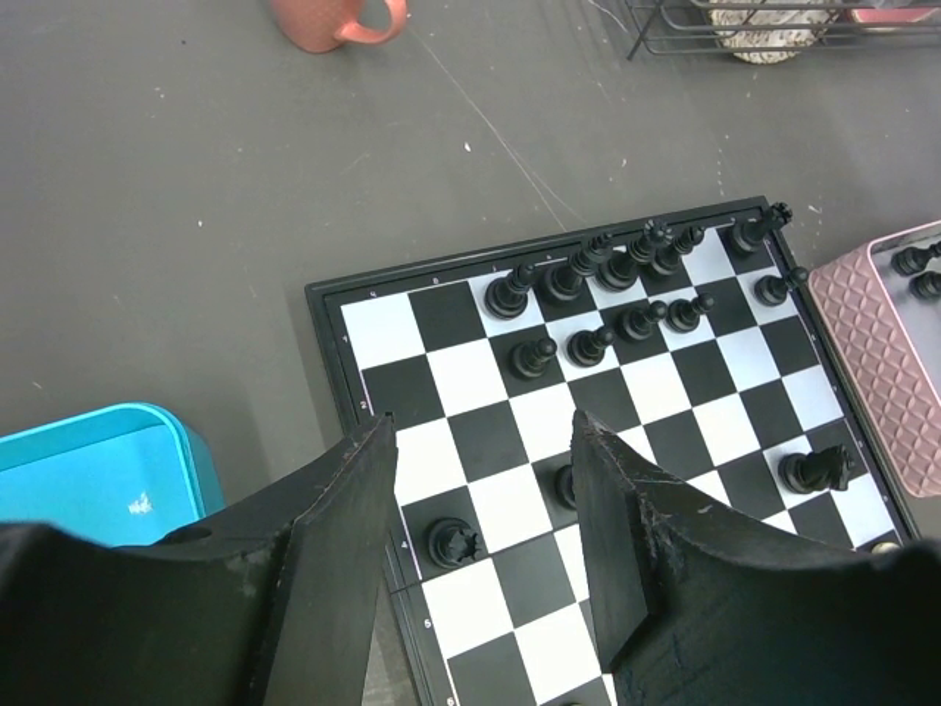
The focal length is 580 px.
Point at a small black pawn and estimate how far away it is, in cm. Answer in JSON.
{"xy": [590, 344], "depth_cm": 31.8}
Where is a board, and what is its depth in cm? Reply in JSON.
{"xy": [740, 393], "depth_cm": 34.6}
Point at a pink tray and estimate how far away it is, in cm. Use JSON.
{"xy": [884, 331], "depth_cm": 36.8}
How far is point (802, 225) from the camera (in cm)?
42.9
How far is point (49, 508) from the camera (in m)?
0.257
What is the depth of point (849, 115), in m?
0.480
